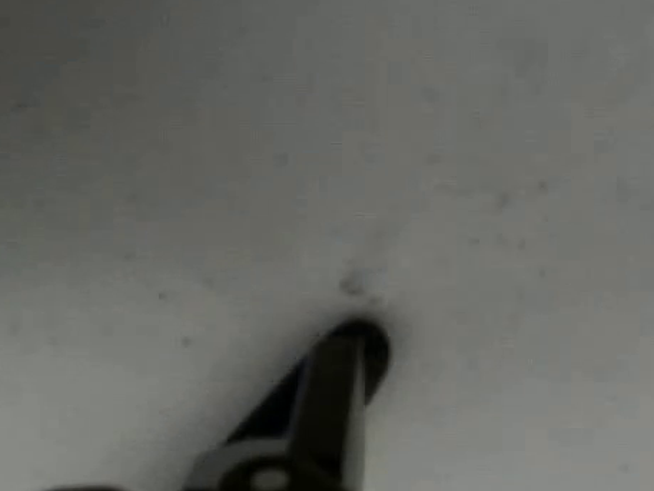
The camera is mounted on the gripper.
The camera is separated from the spot at (249,163) by 181 millimeters.
The spot at (274,138) lies at roughly 180 millimeters from the camera.
Straight-line distance, the spot at (249,163) to the spot at (274,138): 6 millimeters.
The estimated depth of the spot at (98,142) from the camera is 175 millimeters.
The distance from the camera to the spot at (90,329) is 187 millimeters.
By my estimate, the spot at (435,461) is 210 millimeters from the camera.
Measured from the camera, the spot at (279,50) is 174 millimeters away.
The spot at (568,259) is at a depth of 199 millimeters.
